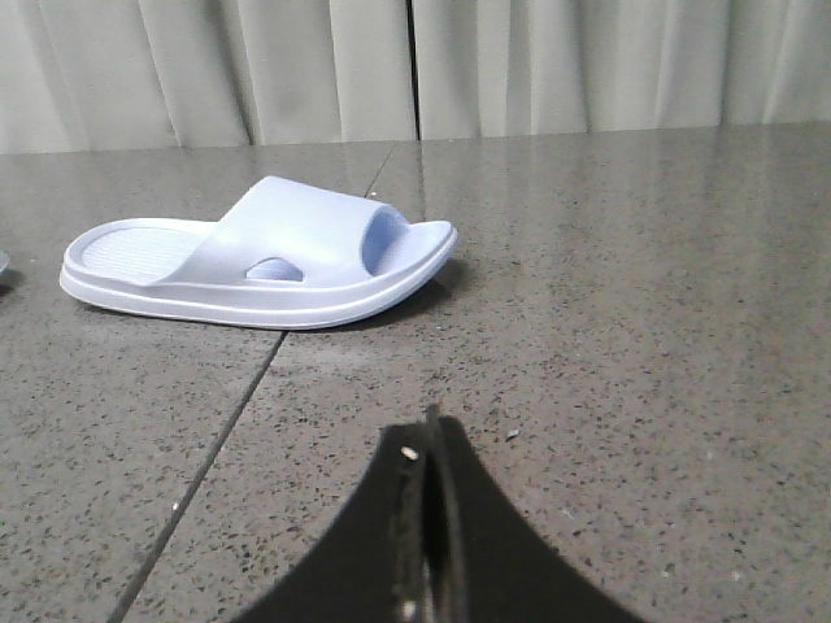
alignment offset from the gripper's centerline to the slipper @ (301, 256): 63 mm left and 29 mm down.
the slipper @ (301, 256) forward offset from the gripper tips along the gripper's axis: 230 mm.
